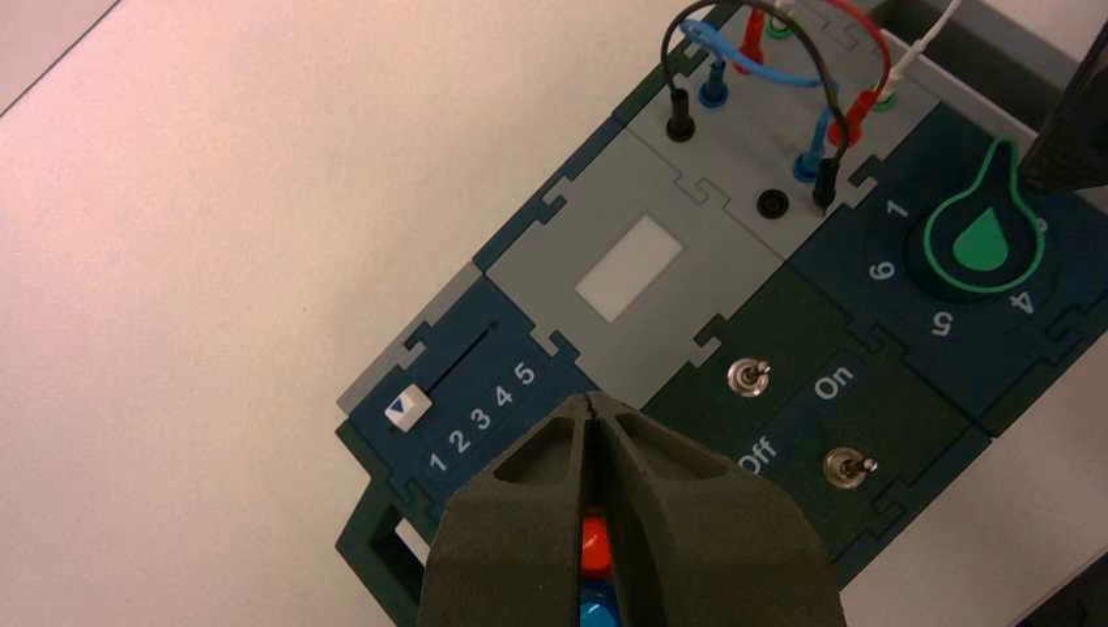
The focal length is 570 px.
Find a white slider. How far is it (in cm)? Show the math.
Location: (407, 408)
Edges: (392, 424), (424, 392)
Span in the image = sqrt((424 - 392)^2 + (424 - 392)^2) = 45 px
Real span ≈ 2.1 cm
Depth = focal length * real span / span in the image = 570 * 2.1 / 45 = 26.6 cm
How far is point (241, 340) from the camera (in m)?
0.400
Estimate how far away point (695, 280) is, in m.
0.261
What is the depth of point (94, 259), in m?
0.433
